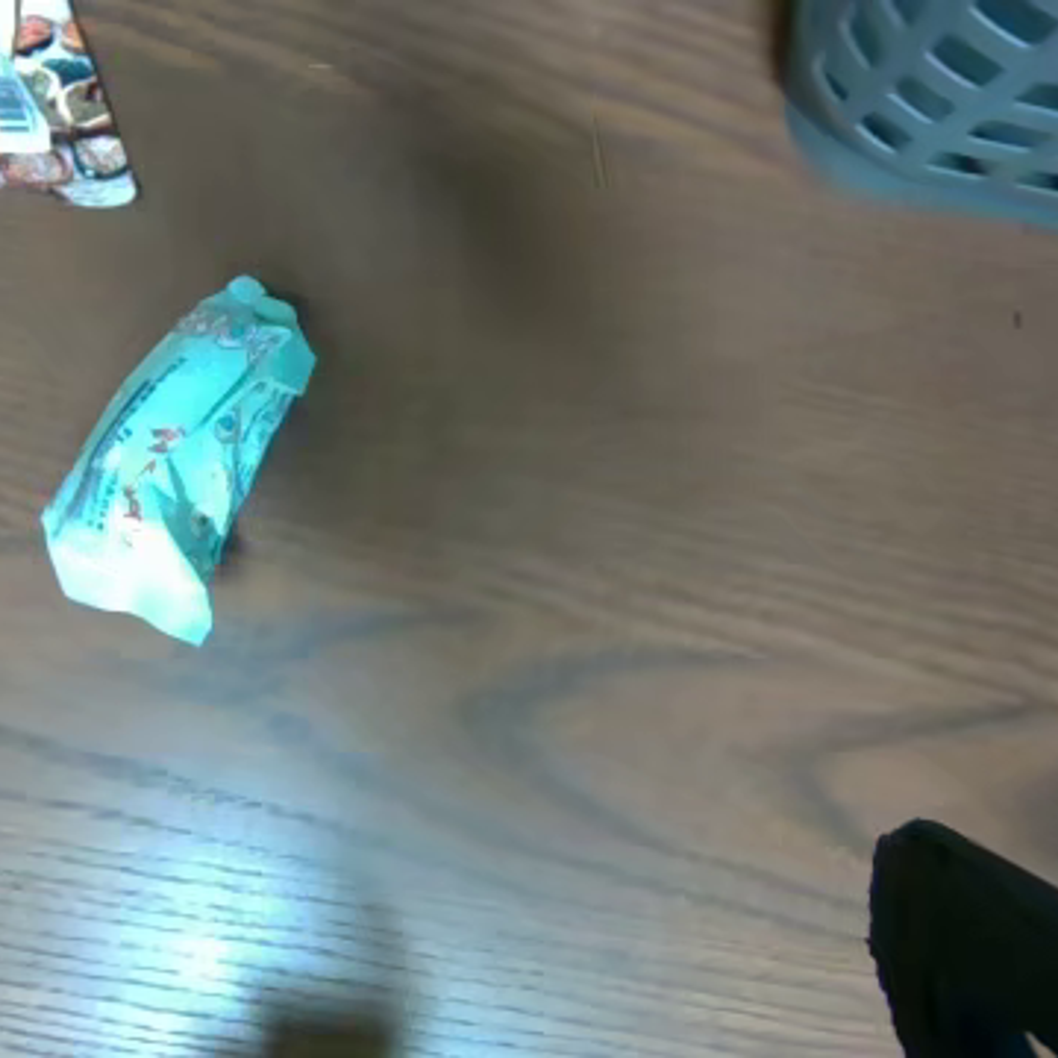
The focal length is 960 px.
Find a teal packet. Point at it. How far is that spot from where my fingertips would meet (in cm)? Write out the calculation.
Where the fingertips would meet: pixel (399, 868), depth: about 9.5 cm
Teal packet: pixel (145, 509), depth: about 27.8 cm
Ahead = object depth - fingertip depth = 27.8 - 9.5 = 18.3 cm
Right of the fingertips: about -7.6 cm
Down from the fingertips: about -4.0 cm
Distance = sqrt(ahead^2 + right^2 + down^2) = sqrt(18.3^2 + (-7.6)^2 + (-4.0)^2) = 20.2 cm
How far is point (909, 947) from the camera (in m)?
0.087
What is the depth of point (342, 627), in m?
0.332
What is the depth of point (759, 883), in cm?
33.4
